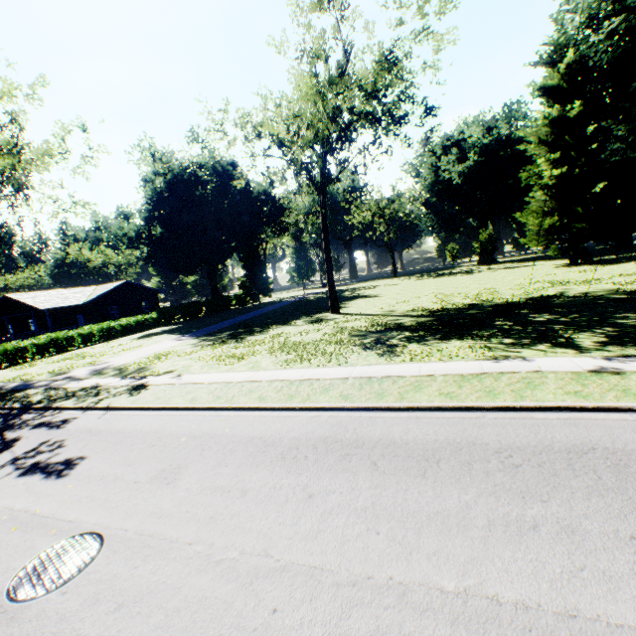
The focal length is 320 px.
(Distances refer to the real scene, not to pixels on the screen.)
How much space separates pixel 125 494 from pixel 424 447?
588 centimetres

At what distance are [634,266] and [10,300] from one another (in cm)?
6199

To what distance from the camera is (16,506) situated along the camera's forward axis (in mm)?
6367

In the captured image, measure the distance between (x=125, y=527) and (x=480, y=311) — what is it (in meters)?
18.4

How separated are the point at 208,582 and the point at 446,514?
10.8ft

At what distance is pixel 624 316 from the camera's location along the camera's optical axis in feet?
41.7

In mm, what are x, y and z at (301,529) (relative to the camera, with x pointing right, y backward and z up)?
(-239, -4641, -3082)

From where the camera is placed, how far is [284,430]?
25.4 feet

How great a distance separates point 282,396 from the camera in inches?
384

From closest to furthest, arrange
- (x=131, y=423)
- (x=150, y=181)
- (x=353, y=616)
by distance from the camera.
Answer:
(x=353, y=616) < (x=131, y=423) < (x=150, y=181)

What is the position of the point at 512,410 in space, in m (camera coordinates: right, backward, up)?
(4.27, -7.00, -2.04)

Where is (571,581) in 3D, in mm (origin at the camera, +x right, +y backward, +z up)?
(2688, -3367, -2794)

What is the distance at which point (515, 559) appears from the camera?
145 inches

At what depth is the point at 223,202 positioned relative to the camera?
1750 inches

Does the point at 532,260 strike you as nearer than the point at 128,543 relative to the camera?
No

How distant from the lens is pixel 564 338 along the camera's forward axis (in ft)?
36.8

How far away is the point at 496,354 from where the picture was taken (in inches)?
422

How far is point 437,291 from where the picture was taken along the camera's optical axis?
31.1 meters

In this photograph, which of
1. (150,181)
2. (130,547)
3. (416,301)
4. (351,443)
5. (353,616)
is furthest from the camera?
(150,181)

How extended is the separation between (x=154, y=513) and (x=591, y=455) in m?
7.40

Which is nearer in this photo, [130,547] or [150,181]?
[130,547]

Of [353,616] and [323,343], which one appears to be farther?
[323,343]

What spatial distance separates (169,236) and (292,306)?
65.1ft
